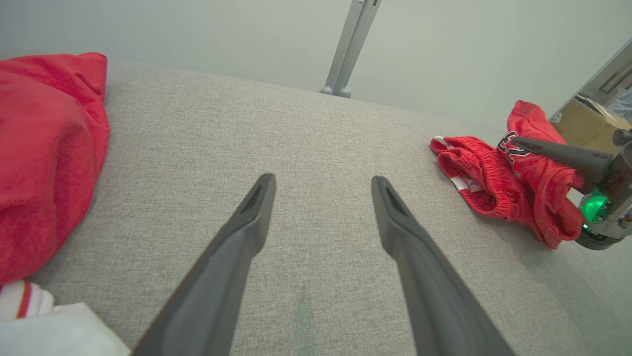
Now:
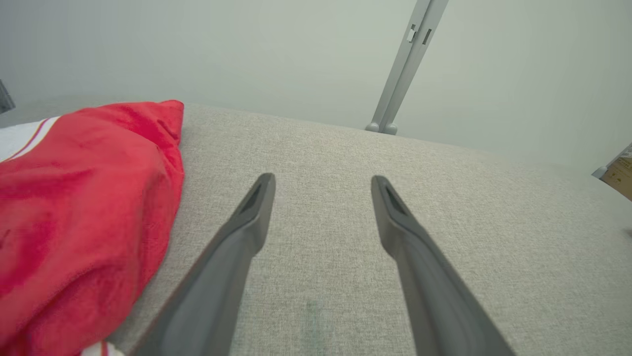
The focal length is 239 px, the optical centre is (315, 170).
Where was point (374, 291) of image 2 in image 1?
[300, 229]
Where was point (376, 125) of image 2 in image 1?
[330, 89]
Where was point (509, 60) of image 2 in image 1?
[454, 26]
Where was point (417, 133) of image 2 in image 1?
[369, 98]
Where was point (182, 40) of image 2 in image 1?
out of view
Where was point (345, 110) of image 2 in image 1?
[298, 72]
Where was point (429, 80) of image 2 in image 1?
[379, 43]
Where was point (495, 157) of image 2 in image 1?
[431, 118]
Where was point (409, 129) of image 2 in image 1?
[360, 89]
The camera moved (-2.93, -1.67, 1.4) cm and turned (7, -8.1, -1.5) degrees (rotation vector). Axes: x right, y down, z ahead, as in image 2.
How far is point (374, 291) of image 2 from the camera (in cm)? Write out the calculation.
In image 1: (300, 229)
Lens distortion: small
With the camera's turn undone = (300, 229) rotated by (-7, 8.1, 1.5) degrees = (332, 261)
Shift in x = 332 - 374 = -42 px
Pixels from centre = 332 - 315 = 17 px
Depth = (focal length × move right - pixels from centre × move ahead) / shift = (239 × (-2.93) - 17 × 1.4) / (-42) = (-700.27 - 23.8) / (-42) = -724.07 / (-42) = 17.2 cm
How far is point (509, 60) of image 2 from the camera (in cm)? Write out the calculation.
In image 1: (454, 26)
Lens distortion: too large to triangulate
Depth by eye ≈ 58.4 cm
